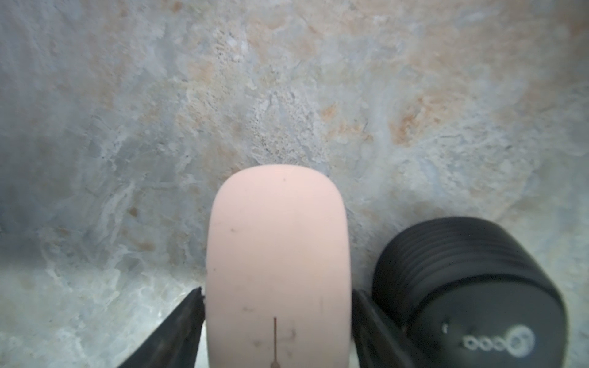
1. Which way, up or down in the wrist camera picture, should the jaws move so they point straight at the pink mouse? Reply in plain English.
Needs to go up.
2. By how much, and which way, is the pink mouse off to the side of the gripper? (in millimeters) Reply in plain English.
Looks like 2 millimeters left.
